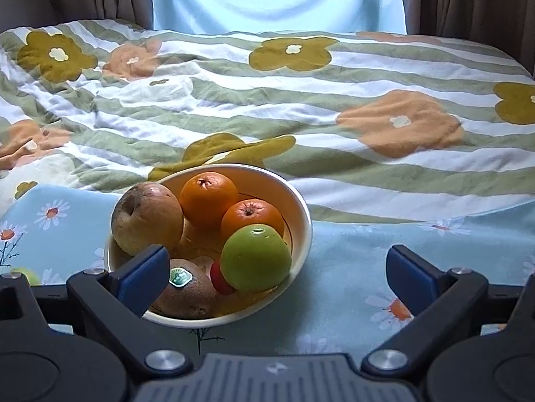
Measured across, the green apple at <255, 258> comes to 0.055 meters.
